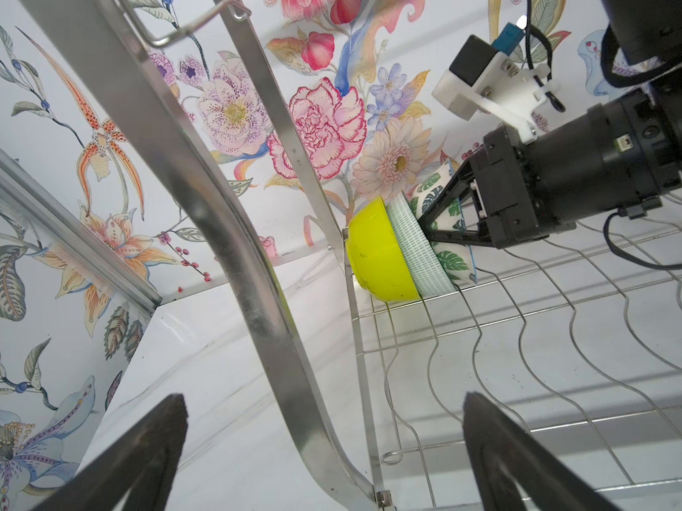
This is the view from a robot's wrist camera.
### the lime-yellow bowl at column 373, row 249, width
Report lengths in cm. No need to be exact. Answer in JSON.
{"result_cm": 5}

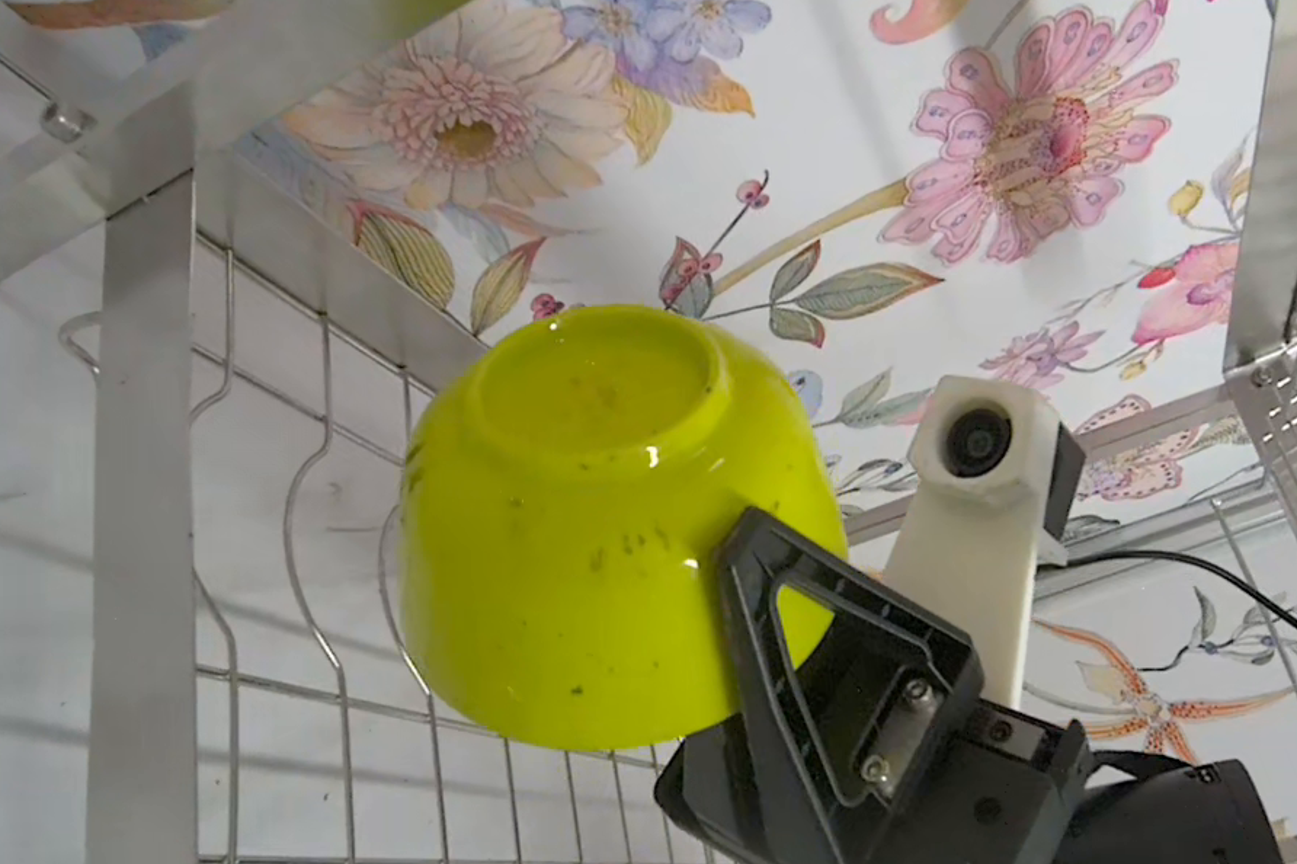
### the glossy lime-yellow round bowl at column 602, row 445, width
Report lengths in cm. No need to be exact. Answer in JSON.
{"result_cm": 10}

